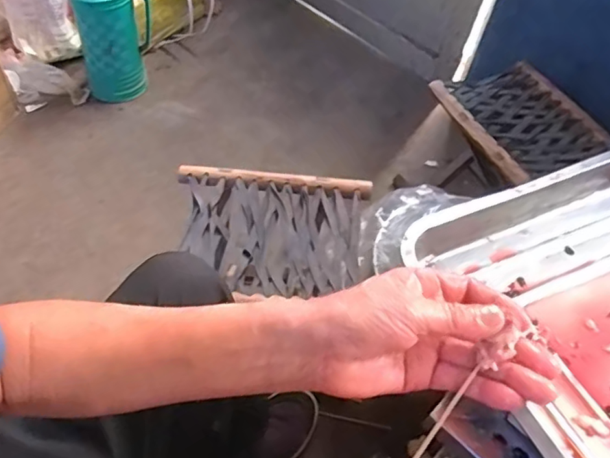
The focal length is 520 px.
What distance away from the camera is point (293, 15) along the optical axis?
1.511 metres

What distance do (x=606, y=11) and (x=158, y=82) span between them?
38.10 inches

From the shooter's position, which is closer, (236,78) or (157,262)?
(157,262)

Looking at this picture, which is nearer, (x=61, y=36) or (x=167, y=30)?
(x=61, y=36)

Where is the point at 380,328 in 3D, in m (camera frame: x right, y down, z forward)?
(0.043, 0.059, 0.320)

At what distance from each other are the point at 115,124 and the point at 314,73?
540 mm

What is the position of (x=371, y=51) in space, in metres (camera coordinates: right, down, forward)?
(0.166, -0.467, 1.381)

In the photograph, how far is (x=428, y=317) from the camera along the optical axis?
12.94 inches

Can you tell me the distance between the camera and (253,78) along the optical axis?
1.347 m

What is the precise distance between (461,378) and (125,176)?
94.9cm

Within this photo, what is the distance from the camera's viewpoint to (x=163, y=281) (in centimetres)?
48.5

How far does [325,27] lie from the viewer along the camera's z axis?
57.53 inches

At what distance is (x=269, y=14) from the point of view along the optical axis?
1529mm

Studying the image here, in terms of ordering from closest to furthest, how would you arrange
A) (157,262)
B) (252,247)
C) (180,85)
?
(157,262) < (252,247) < (180,85)

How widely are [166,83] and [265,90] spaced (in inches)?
10.19

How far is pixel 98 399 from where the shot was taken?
0.340 m

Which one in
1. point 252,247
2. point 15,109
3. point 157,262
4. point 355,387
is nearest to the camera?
point 355,387

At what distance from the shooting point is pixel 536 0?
1.089m

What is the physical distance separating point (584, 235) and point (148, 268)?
402mm

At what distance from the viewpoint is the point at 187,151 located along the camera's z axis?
1.179m

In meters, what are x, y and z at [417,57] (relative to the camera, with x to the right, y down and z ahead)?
(0.276, -0.433, 1.339)

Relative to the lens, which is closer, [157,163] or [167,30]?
[157,163]

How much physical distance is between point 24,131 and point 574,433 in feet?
3.927
